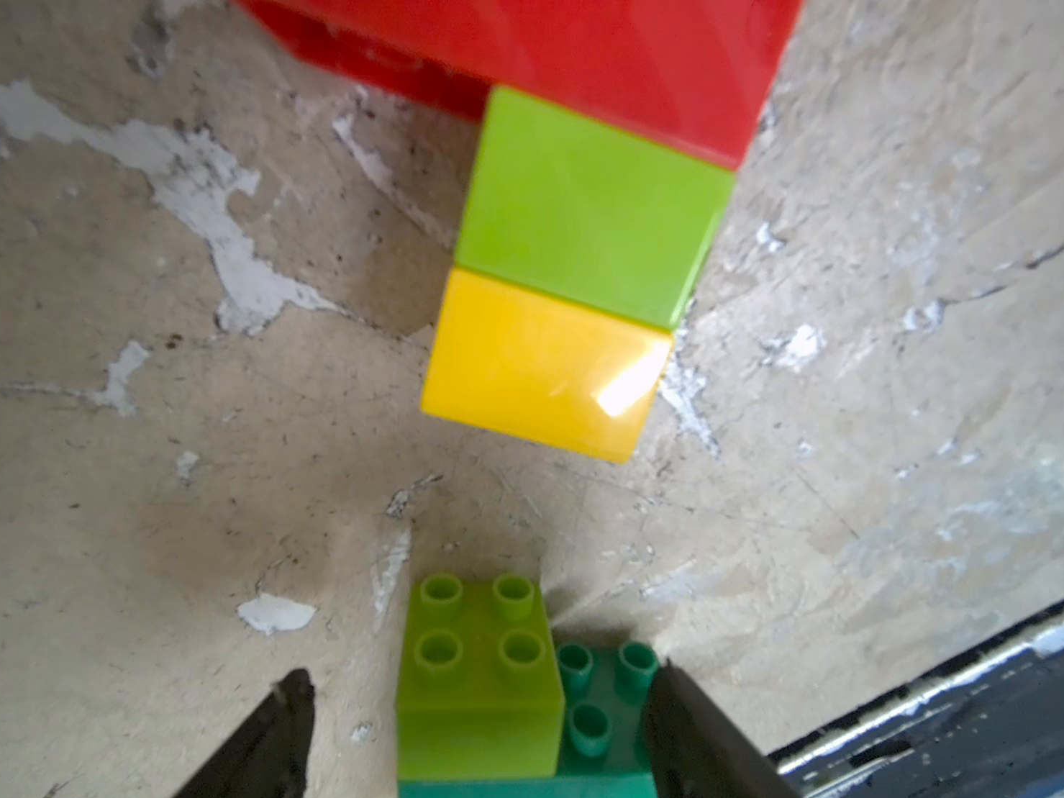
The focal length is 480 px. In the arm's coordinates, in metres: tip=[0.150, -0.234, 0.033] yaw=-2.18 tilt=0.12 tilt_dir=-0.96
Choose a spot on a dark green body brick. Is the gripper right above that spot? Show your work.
Dark green body brick: at (605, 696)
Going straight down, the gripper lands at: (491, 697)
Offset right in the image ≈ 0.027 m
Offset up in the image ≈ -0.014 m
Image right, in the arm's axes = (cos(yaw), sin(yaw)) = (cos(-2.18), sin(-2.18)) = (-0.572, -0.820)
Image up, in the arm's axes = (-sin(yaw), cos(yaw)) = (0.820, -0.572)
Move = offset right · image right + offset up · image up = 0.027 · (-0.572, -0.820) + (-0.014) · (0.820, -0.572) = (-0.027, -0.014) m
New position = tip + move = (0.150, -0.234) + (-0.027, -0.014) = (0.123, -0.248) m
Distance to move = √((-0.027)² + (-0.014)²) = 0.030 m
Lined up (within 0.02 m)? 0.030 ≥ 0.02, so no
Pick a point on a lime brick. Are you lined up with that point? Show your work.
Lime brick: at (478, 717)
Going straight down, the gripper lands at: (491, 697)
Offset right in the image ≈ -0.003 m
Offset up in the image ≈ 0.002 m
Image right, in the arm's axes = (cos(yaw), sin(yaw)) = (cos(-2.18), sin(-2.18)) = (-0.572, -0.820)
Image up, in the arm's axes = (-sin(yaw), cos(yaw)) = (0.820, -0.572)
Move = offset right · image right + offset up · image up = -0.003 · (-0.572, -0.820) + 0.002 · (0.820, -0.572) = (0.003, 0.001) m
New position = tip + move = (0.150, -0.234) + (0.003, 0.001) = (0.153, -0.233) m
Distance to move = √(0.003² + 0.001²) = 0.003 m
Lined up (within 0.02 m)? 0.003 < 0.02, so yes
